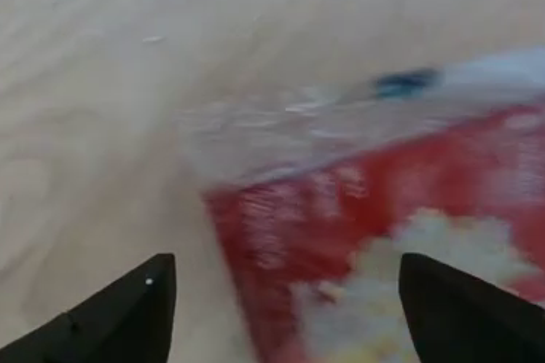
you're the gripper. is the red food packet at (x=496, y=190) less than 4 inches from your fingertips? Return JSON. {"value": true}
